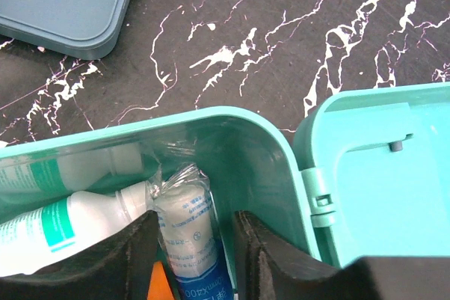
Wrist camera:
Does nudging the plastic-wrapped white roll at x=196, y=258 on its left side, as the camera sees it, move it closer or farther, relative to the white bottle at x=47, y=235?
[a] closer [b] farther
[b] farther

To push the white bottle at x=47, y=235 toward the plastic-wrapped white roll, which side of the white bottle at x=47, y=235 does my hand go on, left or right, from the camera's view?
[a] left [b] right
[a] left

